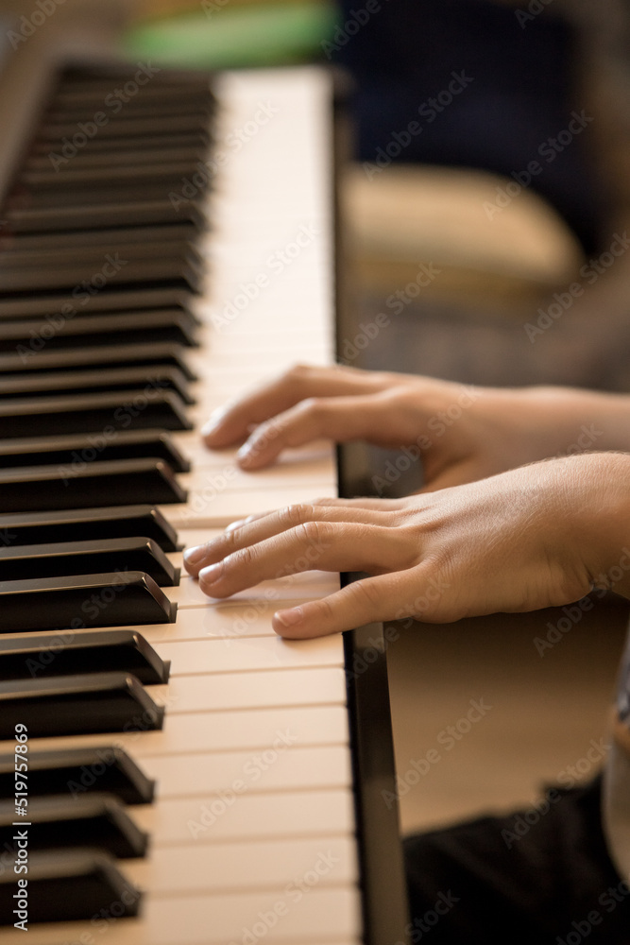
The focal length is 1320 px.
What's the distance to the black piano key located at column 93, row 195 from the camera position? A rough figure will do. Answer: ~28 inches.
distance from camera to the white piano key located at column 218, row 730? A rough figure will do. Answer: ~18 inches.
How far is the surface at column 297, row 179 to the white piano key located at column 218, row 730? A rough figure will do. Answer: ~15 inches.
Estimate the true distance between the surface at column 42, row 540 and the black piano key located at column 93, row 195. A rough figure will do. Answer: ~10 inches.
